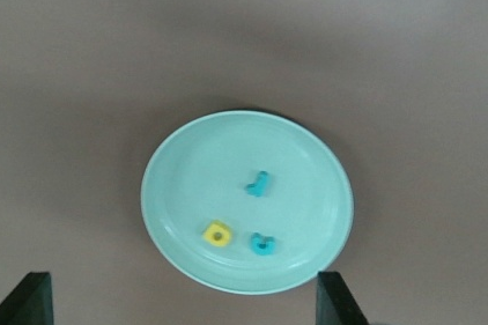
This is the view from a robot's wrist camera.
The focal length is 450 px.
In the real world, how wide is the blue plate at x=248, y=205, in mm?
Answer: 197
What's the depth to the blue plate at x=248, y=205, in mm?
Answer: 446
